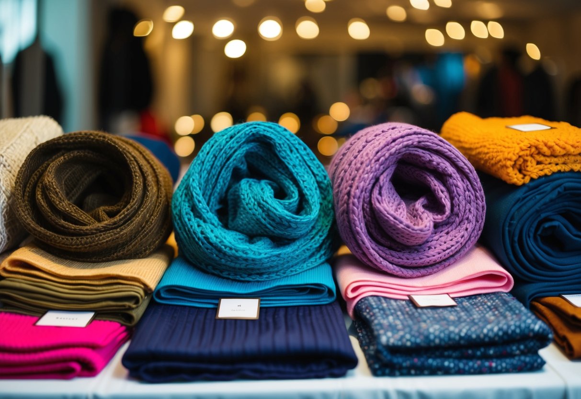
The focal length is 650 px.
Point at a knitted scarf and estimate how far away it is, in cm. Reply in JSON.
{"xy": [254, 205], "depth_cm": 82.1}
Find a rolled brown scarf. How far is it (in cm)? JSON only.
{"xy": [94, 197], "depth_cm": 86.5}
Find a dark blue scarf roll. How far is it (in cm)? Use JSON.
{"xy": [239, 344], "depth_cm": 73.3}
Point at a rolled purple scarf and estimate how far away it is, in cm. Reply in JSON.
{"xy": [406, 199], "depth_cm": 87.6}
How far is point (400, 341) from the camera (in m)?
0.725
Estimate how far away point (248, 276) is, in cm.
83.6
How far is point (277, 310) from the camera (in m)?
0.811
